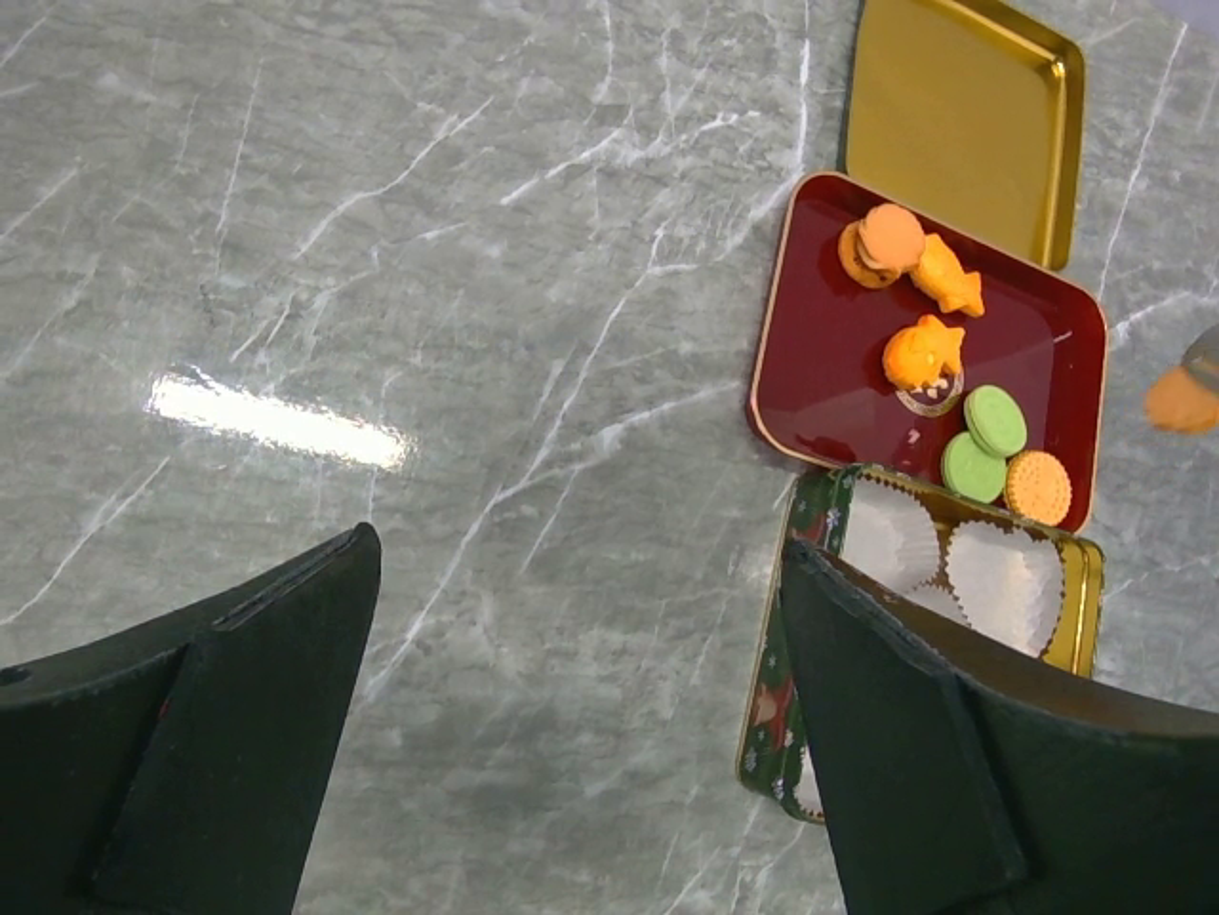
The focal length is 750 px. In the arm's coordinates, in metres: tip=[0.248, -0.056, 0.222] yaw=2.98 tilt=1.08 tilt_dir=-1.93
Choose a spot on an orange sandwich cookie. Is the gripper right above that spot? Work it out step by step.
Orange sandwich cookie: at (1039, 485)
Where the gripper would land: (440, 569)
Offset right in the picture ≈ 0.351 m
Offset up in the picture ≈ 0.055 m
Picture right, in the arm's axes = (cos(yaw), sin(yaw)) = (cos(2.98), sin(2.98)) = (-0.987, 0.161)
Picture up, in the arm's axes = (-sin(yaw), cos(yaw)) = (-0.161, -0.987)
Move = offset right × picture right + offset up × picture up = 0.351 × (-0.987, 0.161) + 0.055 × (-0.161, -0.987) = (-0.355, 0.002) m
Target = tip + move = (0.248, -0.056) + (-0.355, 0.002) = (-0.107, -0.054) m
Length of the move = √((-0.355)² + 0.002²) = 0.355 m
Lined up (within 0.02 m)? 0.355 ≥ 0.02, so no
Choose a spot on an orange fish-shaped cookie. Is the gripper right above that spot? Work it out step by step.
Orange fish-shaped cookie: at (924, 351)
Where the gripper would land: (440, 569)
Offset right in the picture ≈ 0.262 m
Offset up in the picture ≈ 0.126 m
Picture right, in the arm's axes = (cos(yaw), sin(yaw)) = (cos(2.98), sin(2.98)) = (-0.987, 0.161)
Picture up, in the arm's axes = (-sin(yaw), cos(yaw)) = (-0.161, -0.987)
Move = offset right × picture right + offset up × picture up = 0.262 × (-0.987, 0.161) + 0.126 × (-0.161, -0.987) = (-0.279, -0.082) m
Target = tip + move = (0.248, -0.056) + (-0.279, -0.082) = (-0.031, -0.138) m
Length of the move = √((-0.279)² + (-0.082)²) = 0.291 m
Lined up (within 0.02 m)? 0.291 ≥ 0.02, so no
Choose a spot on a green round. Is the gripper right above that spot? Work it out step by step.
Green round: at (976, 475)
Where the gripper would land: (440, 569)
Offset right in the picture ≈ 0.306 m
Offset up in the picture ≈ 0.059 m
Picture right, in the arm's axes = (cos(yaw), sin(yaw)) = (cos(2.98), sin(2.98)) = (-0.987, 0.161)
Picture up, in the arm's axes = (-sin(yaw), cos(yaw)) = (-0.161, -0.987)
Move = offset right × picture right + offset up × picture up = 0.306 × (-0.987, 0.161) + 0.059 × (-0.161, -0.987) = (-0.312, -0.009) m
Target = tip + move = (0.248, -0.056) + (-0.312, -0.009) = (-0.064, -0.065) m
Length of the move = √((-0.312)² + (-0.009)²) = 0.312 m
Lined up (within 0.02 m)? 0.312 ≥ 0.02, so no
